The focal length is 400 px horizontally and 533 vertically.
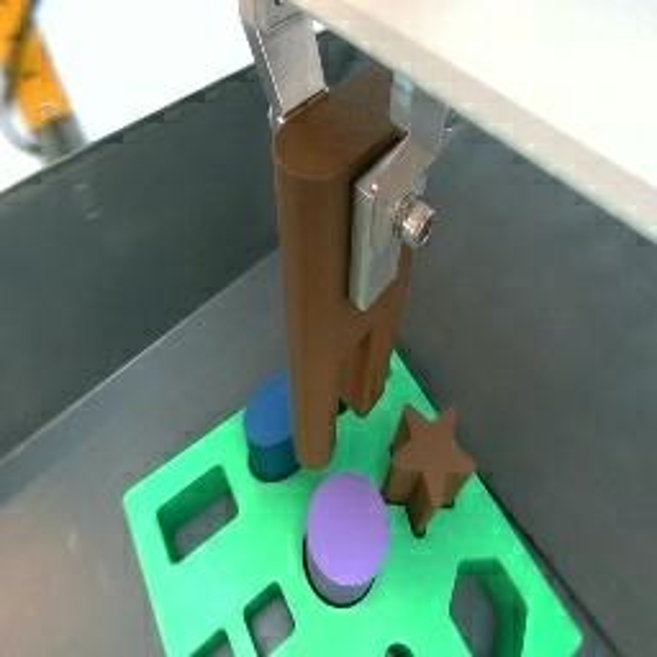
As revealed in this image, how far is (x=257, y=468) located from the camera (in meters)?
0.29

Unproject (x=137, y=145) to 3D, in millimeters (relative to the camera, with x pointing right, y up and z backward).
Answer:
(-151, 113, -328)

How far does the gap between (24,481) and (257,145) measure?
0.31 metres

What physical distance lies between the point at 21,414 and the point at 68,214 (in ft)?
0.47

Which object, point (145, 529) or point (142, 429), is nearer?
point (145, 529)

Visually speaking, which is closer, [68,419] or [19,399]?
[19,399]

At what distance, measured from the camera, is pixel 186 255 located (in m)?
0.39

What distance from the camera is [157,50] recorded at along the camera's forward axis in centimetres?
43.8

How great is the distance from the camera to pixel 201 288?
416 millimetres

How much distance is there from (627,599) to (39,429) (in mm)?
489

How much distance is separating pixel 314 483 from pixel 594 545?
0.21 metres

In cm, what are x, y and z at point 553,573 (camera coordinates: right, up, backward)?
(18.7, -14.9, -32.0)

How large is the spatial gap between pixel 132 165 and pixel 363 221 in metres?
0.28

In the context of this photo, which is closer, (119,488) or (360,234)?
(360,234)

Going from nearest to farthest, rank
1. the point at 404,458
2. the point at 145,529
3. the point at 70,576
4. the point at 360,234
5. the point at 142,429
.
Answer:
the point at 360,234 < the point at 404,458 < the point at 145,529 < the point at 70,576 < the point at 142,429

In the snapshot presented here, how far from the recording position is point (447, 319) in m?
0.36

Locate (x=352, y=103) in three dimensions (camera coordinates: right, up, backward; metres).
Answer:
(0.010, 0.054, -0.128)

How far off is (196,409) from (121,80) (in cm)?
27.2

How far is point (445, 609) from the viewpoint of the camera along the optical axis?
0.26m

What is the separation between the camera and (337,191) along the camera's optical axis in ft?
0.38

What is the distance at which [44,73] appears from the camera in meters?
0.31

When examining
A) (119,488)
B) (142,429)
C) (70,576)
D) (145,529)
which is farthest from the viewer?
(142,429)

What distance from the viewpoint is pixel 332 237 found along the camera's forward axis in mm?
126
